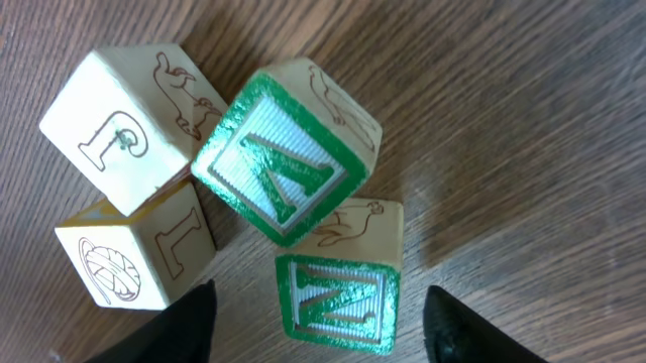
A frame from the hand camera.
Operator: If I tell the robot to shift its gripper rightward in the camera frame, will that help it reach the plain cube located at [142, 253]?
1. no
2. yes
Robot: 1.
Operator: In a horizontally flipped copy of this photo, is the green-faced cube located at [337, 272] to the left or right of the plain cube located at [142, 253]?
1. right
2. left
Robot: 2.
